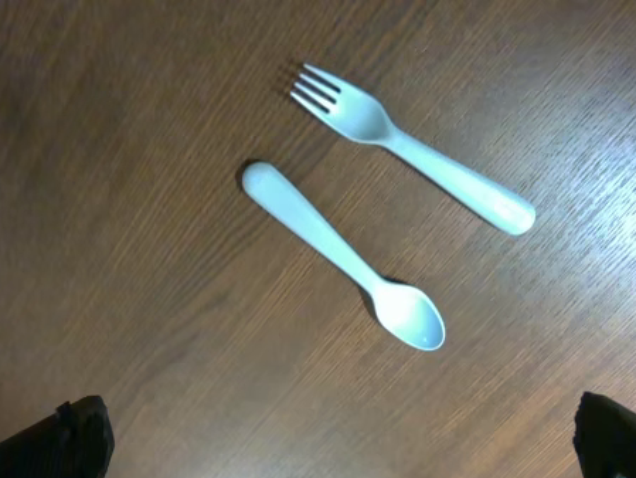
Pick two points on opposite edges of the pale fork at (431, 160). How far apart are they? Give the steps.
Real size ~ 15.8 cm
Endpoints: (298, 80), (532, 221)
Size in the image = sqrt((532 - 298)**2 + (221 - 80)**2) = 273 px
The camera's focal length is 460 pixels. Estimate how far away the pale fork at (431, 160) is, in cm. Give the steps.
Distance = focal length * real size / size in the image = 460 * 15.8 / 273 = 26.6 cm
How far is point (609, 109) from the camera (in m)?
0.26
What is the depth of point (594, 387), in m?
0.33
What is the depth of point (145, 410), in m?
0.32
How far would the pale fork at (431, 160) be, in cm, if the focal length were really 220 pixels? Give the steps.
Distance = focal length * real size / size in the image = 220 * 15.8 / 273 = 12.7 cm
